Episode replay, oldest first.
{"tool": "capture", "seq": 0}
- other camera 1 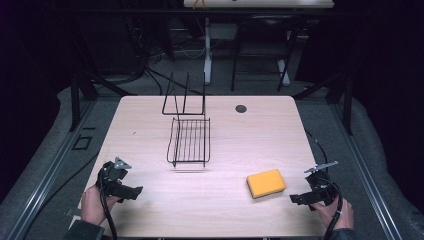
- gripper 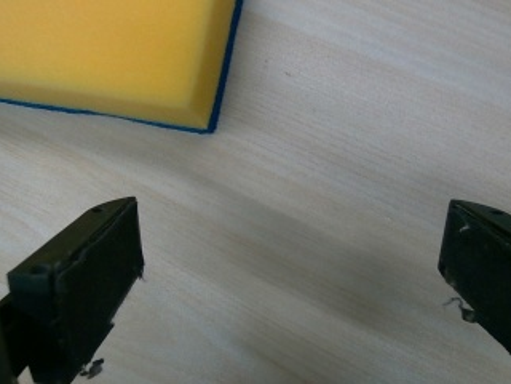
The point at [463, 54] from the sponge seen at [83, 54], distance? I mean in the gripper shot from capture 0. 13.3 centimeters
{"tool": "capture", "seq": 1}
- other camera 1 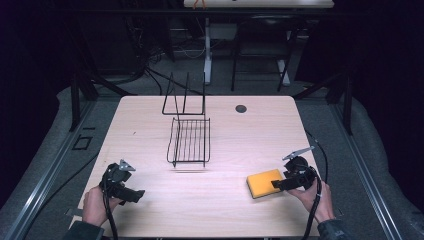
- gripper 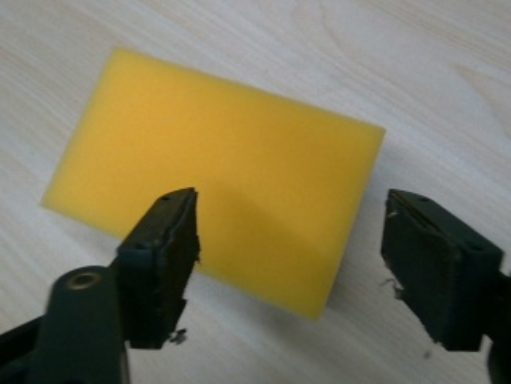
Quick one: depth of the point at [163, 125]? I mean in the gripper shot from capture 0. 13.6 centimeters
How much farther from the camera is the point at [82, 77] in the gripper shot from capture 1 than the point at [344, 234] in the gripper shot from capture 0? 5.1 centimeters
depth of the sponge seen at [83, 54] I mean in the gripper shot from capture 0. 10.8 centimeters
